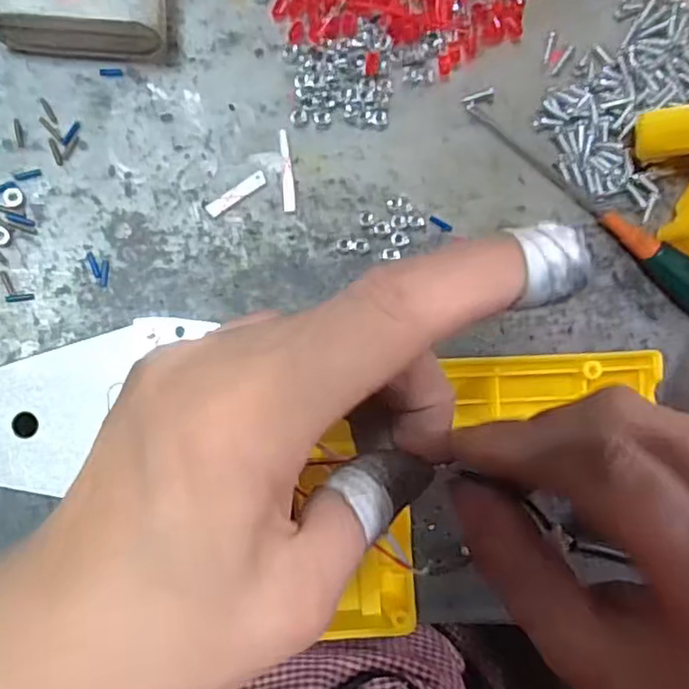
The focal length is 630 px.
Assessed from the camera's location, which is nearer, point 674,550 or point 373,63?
point 674,550

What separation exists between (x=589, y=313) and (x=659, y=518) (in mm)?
166

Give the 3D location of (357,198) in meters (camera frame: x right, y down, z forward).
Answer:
(0.004, -0.060, 0.270)

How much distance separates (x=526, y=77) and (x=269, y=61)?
0.370 ft

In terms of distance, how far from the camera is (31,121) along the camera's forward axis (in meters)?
0.24

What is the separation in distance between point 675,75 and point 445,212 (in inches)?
4.95

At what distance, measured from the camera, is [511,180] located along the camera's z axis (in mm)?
290

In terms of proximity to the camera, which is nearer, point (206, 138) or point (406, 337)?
point (406, 337)

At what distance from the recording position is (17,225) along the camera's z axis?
0.23 metres

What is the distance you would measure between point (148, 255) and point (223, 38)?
3.71 inches

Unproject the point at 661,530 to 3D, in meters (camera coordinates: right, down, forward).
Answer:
(0.066, 0.039, 0.138)

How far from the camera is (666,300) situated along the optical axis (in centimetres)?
30.1

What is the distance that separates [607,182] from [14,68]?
0.820ft

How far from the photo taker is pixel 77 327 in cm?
23.5

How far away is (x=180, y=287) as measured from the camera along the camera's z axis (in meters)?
0.25

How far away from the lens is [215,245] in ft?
0.83

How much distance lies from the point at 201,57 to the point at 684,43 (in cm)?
21.6

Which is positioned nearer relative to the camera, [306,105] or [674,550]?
[674,550]

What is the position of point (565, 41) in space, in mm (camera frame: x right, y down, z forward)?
(94, -131, 299)

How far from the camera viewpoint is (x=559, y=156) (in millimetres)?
294

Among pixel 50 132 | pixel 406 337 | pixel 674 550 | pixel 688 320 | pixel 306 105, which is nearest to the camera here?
pixel 406 337

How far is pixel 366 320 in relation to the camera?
116 mm

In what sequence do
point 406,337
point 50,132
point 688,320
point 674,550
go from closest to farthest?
1. point 406,337
2. point 674,550
3. point 50,132
4. point 688,320
